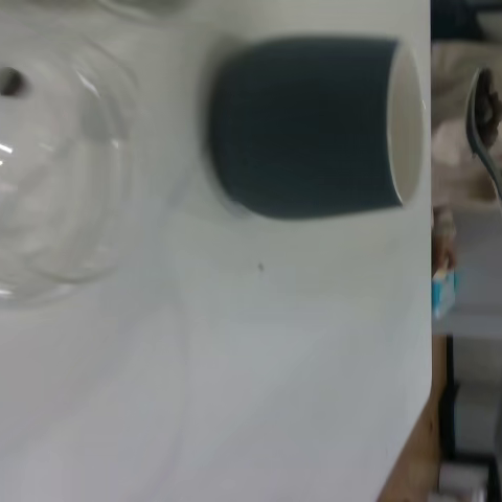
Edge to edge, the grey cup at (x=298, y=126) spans 4.4 in.
